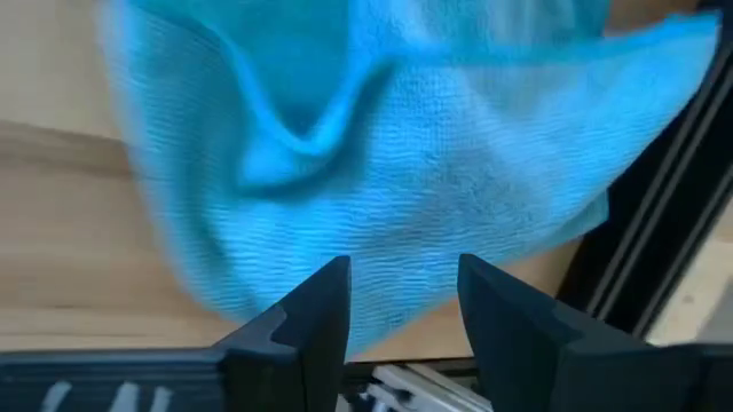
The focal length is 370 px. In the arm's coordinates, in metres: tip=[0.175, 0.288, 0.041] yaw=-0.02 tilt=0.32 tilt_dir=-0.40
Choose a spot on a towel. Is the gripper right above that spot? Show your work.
Towel: pixel (389, 149)
Going straight down, the gripper lands at: (364, 207)
Gap right in the image ≈ 0.012 m
Gap up in the image ≈ 0.021 m
Image right, in the arm's axes = (cos(yaw), sin(yaw)) = (cos(-0.02), sin(-0.02)) = (1.000, -0.020)
Image up, in the arm's axes = (-sin(yaw), cos(yaw)) = (0.020, 1.000)
Move = gap right × image right + gap up × image up = 0.012 × (1.000, -0.020) + 0.021 × (0.020, 1.000) = (0.012, 0.021) m
Goal = tip + move = (0.175, 0.288) + (0.012, 0.021) = (0.187, 0.309) m
Length of the move = √(0.012² + 0.021²) = 0.024 m
Lined up (within 0.02 m)? 0.024 ≥ 0.02, so no
